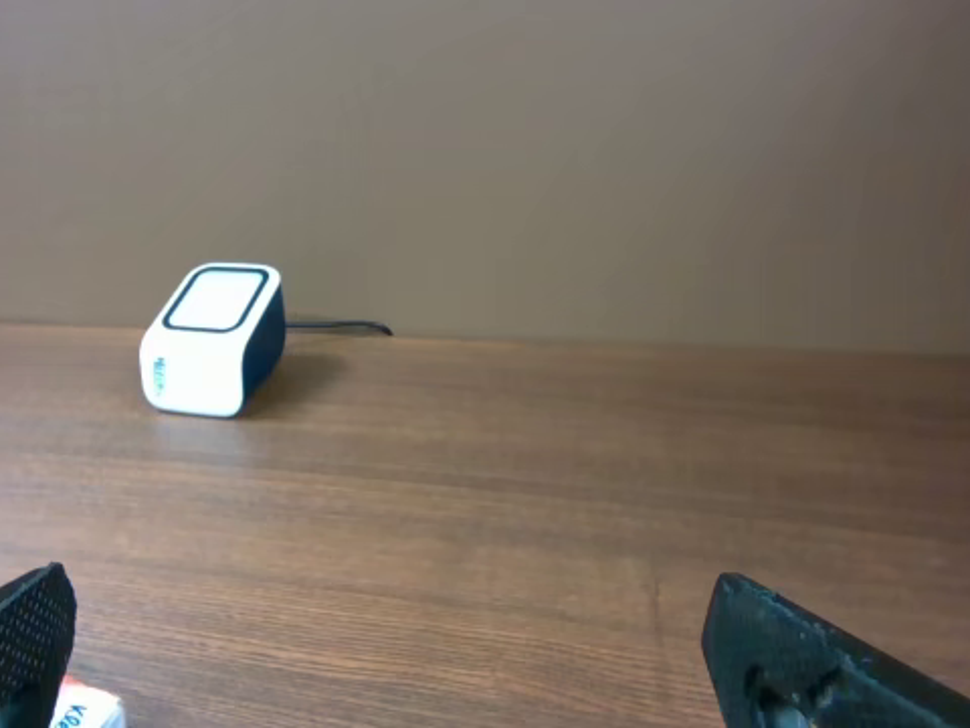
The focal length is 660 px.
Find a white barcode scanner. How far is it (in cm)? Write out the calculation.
Pixel: (215, 336)
Endpoints: (142, 339), (283, 339)
Apparent size = 283 - 142 = 141 px
Actual size ≈ 11.2 cm
Depth = focal length · actual size / apparent size = 660 · 11.2 / 141 = 52.4 cm
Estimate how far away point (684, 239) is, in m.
0.555
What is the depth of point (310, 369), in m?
0.582
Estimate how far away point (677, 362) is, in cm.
56.3
